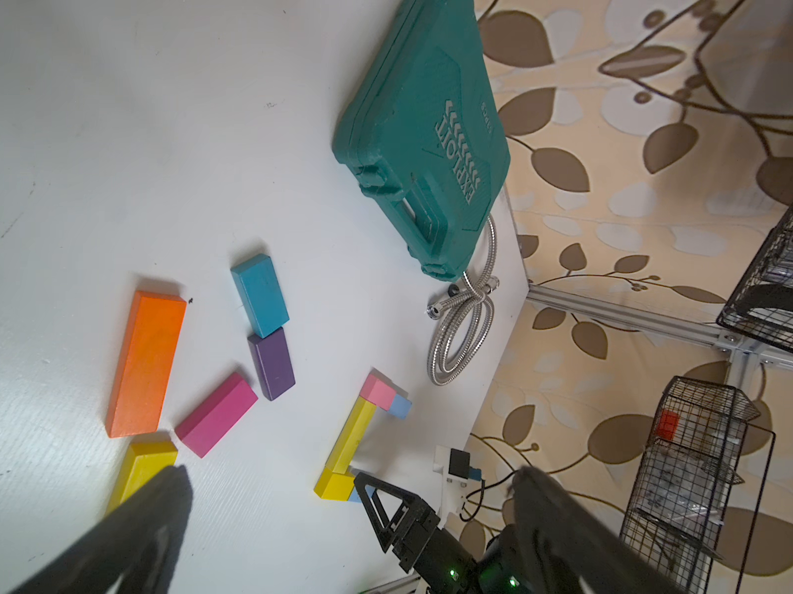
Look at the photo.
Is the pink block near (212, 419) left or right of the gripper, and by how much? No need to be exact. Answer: 11 centimeters to the left.
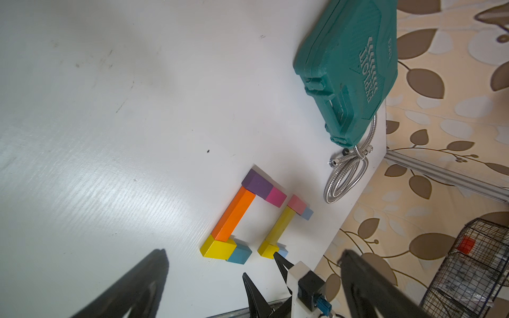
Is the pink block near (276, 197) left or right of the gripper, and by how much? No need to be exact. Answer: 4 centimeters to the right.
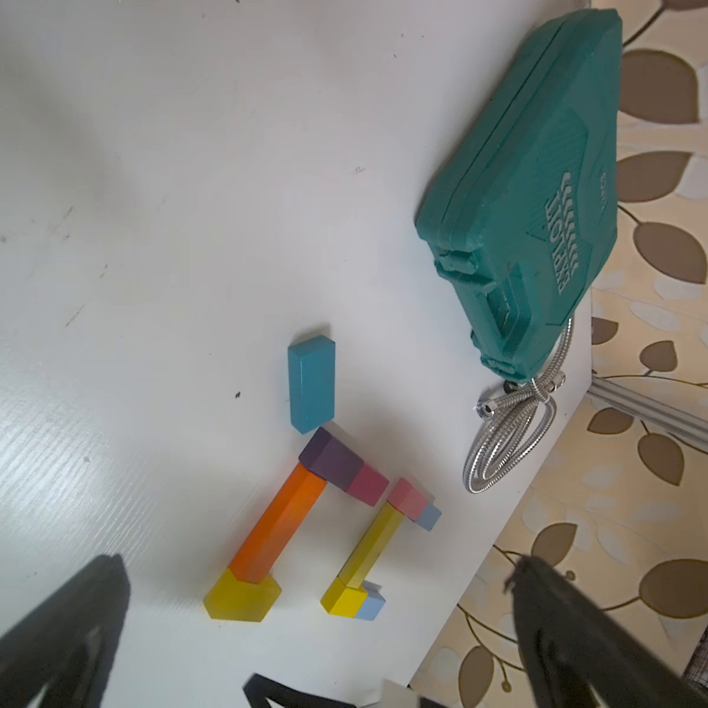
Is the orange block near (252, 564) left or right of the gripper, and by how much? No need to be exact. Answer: 5 centimeters to the left.
